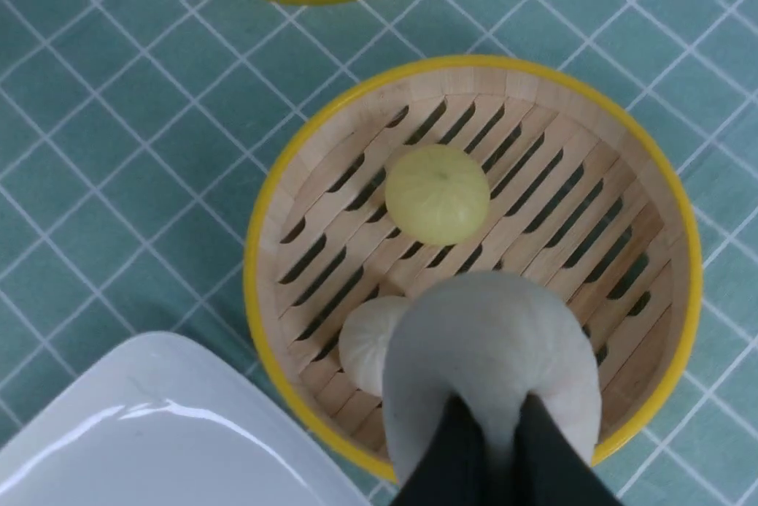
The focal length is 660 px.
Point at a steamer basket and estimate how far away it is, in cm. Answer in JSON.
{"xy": [589, 228], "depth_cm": 36.9}
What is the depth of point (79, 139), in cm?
41.7
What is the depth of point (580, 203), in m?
0.37
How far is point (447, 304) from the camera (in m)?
0.12
